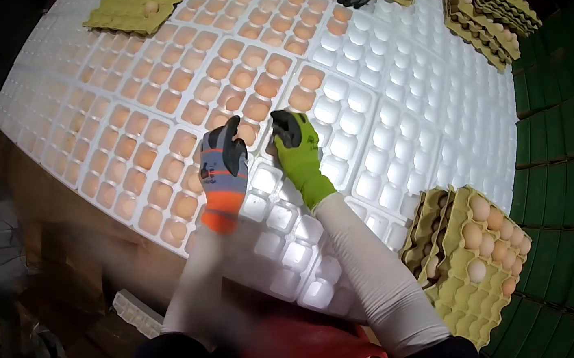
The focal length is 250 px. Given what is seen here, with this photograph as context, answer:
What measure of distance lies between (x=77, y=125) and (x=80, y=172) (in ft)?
0.41

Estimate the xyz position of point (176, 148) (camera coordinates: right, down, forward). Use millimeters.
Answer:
(-237, -67, 498)

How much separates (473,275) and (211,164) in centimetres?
48.4

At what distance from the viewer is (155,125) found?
1.613 ft

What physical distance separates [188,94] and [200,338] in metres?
0.46

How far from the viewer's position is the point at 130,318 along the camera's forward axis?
81.2 cm

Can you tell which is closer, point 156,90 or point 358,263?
point 358,263

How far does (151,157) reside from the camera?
48.7 centimetres

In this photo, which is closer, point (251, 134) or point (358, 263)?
point (358, 263)

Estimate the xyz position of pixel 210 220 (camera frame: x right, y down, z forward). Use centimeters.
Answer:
(-11.9, 6.5, 37.3)

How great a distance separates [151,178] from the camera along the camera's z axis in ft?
1.48

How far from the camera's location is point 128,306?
830 millimetres

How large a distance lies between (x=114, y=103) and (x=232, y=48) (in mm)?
307

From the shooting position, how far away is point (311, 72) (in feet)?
1.78

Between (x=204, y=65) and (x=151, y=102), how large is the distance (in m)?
0.14

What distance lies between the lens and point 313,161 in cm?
40.2

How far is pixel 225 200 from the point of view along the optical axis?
1.238ft

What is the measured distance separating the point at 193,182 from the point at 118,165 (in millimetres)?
186

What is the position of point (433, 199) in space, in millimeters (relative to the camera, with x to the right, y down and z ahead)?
(294, 39, 435)

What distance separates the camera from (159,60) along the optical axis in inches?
18.70
